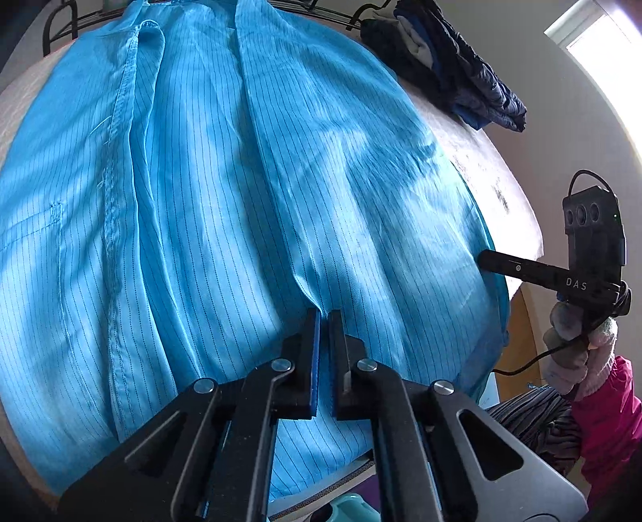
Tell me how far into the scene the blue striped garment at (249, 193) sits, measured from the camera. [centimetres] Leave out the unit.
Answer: 13.6
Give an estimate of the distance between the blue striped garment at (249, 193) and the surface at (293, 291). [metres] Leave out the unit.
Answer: 0.062
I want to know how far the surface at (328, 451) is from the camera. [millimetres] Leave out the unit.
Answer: 99
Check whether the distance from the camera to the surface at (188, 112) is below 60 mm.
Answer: No
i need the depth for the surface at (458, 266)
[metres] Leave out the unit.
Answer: 0.164
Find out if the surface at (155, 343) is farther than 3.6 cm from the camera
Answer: Yes
